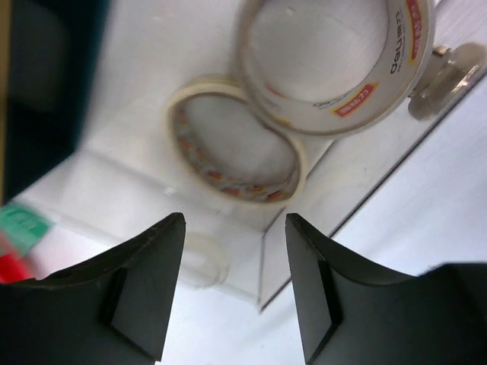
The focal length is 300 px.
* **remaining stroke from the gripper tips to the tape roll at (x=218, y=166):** 77 mm
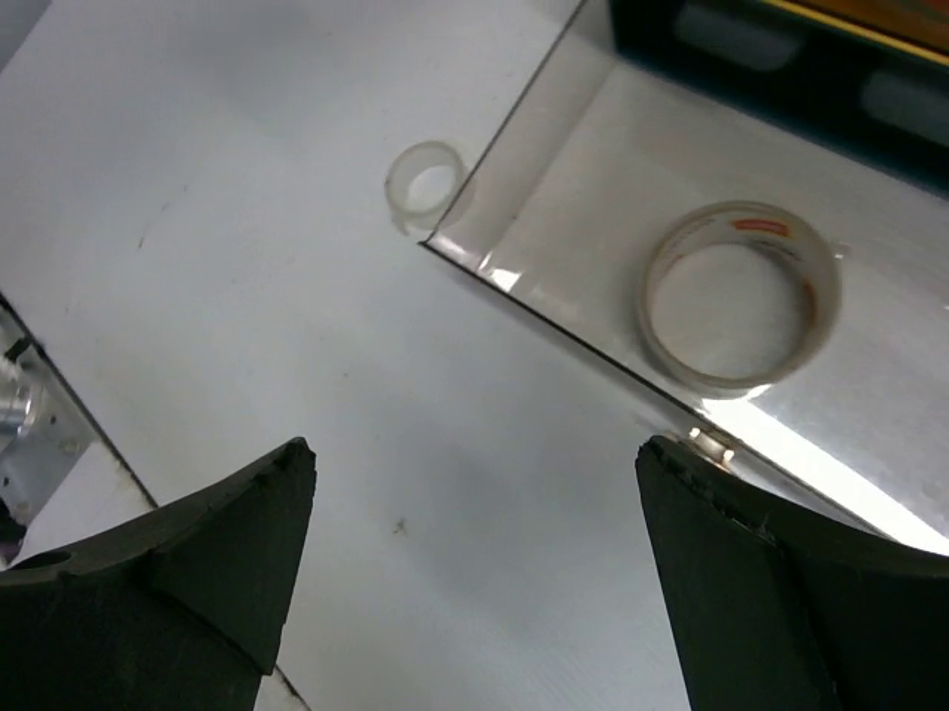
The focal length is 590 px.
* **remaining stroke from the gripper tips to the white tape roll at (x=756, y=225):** 147 mm
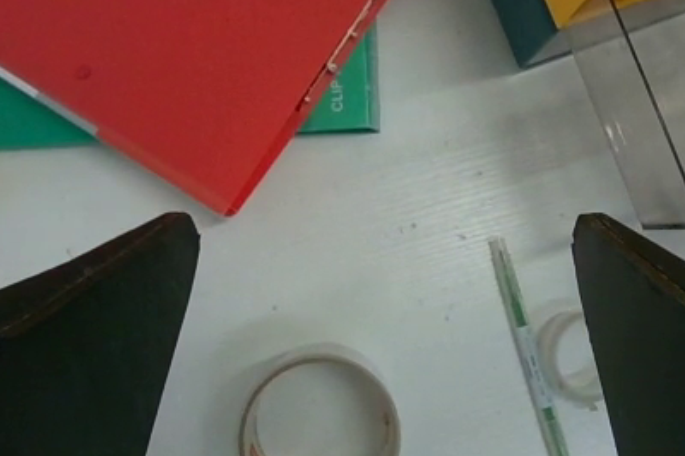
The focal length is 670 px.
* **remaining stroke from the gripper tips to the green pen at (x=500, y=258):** 126 mm
